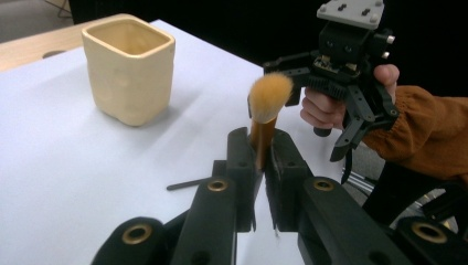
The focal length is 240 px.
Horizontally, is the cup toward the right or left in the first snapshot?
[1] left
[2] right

1

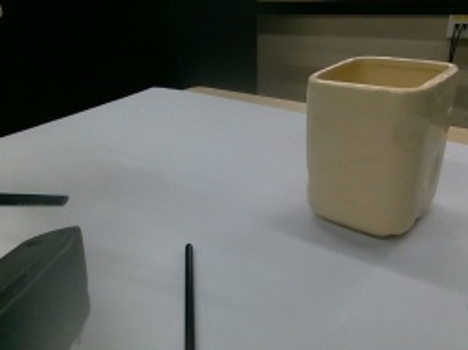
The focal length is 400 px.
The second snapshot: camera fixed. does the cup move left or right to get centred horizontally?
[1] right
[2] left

2

